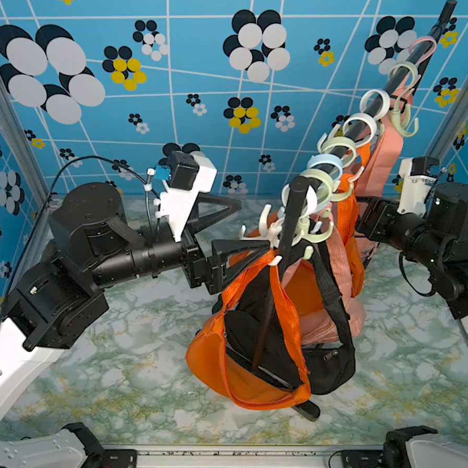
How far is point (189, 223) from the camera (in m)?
0.445
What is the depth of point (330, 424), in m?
0.813
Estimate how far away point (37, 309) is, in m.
0.384
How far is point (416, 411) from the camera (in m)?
0.824
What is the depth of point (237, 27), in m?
0.878
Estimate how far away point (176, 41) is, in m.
0.907
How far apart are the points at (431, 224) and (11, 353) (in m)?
0.537
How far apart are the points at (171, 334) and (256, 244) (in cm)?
57.8
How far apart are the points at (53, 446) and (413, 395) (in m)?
0.739
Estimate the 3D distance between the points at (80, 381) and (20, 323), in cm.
54.1
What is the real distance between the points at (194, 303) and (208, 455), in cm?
34.1
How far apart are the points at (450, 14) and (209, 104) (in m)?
0.546
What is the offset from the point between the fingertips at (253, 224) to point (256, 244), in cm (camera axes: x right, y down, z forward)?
-0.3, 2.3, -4.9
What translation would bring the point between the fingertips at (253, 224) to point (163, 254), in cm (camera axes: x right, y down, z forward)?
-10.8, 3.5, -4.9
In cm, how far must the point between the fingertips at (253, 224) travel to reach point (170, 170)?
14.0
